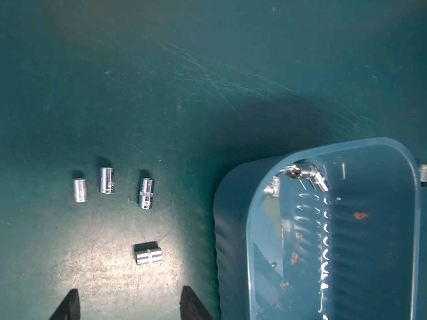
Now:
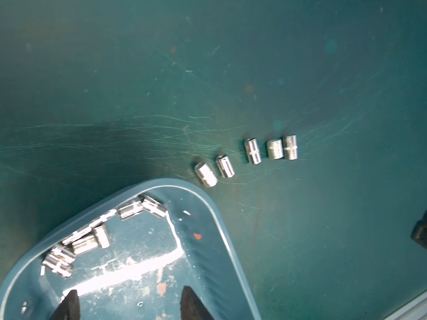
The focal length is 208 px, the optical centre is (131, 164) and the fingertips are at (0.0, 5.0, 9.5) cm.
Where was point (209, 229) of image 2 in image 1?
[391, 206]
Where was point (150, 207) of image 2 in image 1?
[318, 178]
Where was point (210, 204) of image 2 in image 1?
[417, 177]
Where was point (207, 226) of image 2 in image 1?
[391, 203]
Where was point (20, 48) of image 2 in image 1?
[266, 9]
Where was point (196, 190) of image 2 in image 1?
[410, 159]
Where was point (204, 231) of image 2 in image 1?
[378, 209]
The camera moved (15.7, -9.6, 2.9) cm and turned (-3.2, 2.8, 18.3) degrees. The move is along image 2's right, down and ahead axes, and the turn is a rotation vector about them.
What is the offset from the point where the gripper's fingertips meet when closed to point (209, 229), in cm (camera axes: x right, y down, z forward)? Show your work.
Match in image 1: (391, 206)
Lens distortion: small
Without the rotation = (391, 206) rotated by (3.2, -2.8, -18.3) degrees = (365, 115)
Shift in x = 365 − 209 = 156 px
Pixels from centre = 365 − 131 = 234 px
Depth = (focal length × move right − pixels from centre × move ahead) / shift = (208 × 15.7 − 234 × 2.9) / 156 = (3265.6 − 678.6) / 156 = 2587 / 156 = 16.6 cm
Right of the camera ≈ 6.2 cm
Down from the camera ≈ 4.9 cm
Offset = (right, down, depth) − fingertips = (6.2, 4.9, 16.6) − (0.0, 5.0, 9.5) = (6.2, -0.1, 7.1) cm
Between the fingers? no
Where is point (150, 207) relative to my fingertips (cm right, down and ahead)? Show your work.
Match in image 1: (318, 178)
Lens distortion: small
Without the rotation = (318, 178) rotated by (3.2, -2.8, -18.3) degrees = (295, 111)
Shift in x = 295 − 150 = 145 px
Pixels from centre = 295 − 131 = 164 px
Depth = (focal length × move right − pixels from centre × move ahead) / shift = (208 × 15.7 − 164 × 2.9) / 145 = (3265.6 − 475.6) / 145 = 2790 / 145 = 19.2 cm
Right of the camera ≈ 1.7 cm
Down from the camera ≈ 3.7 cm
Offset = (right, down, depth) − fingertips = (1.7, 3.7, 19.2) − (0.0, 5.0, 9.5) = (1.7, -1.3, 9.7) cm
Between the fingers? no
